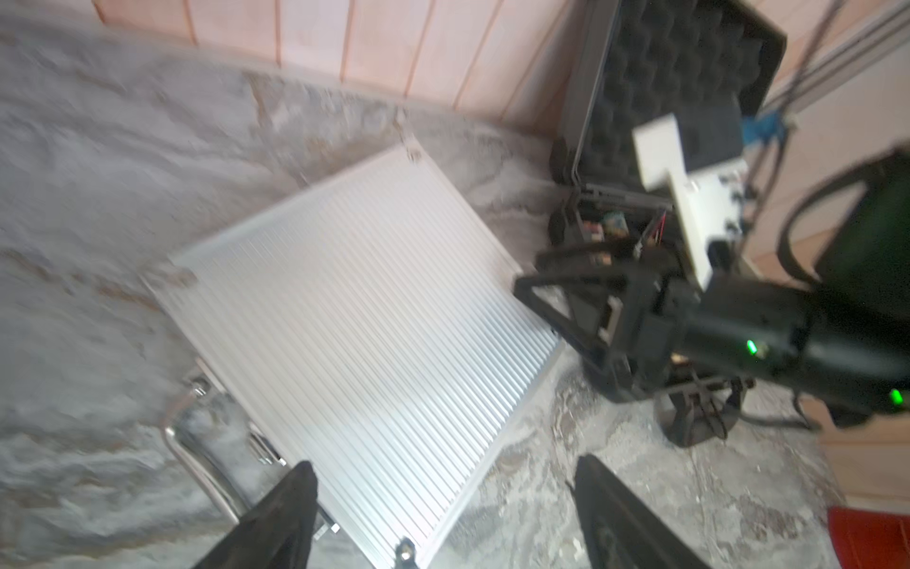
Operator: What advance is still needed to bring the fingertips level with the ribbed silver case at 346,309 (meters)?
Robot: 0.107 meters
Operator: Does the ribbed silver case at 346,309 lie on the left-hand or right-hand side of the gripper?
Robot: left
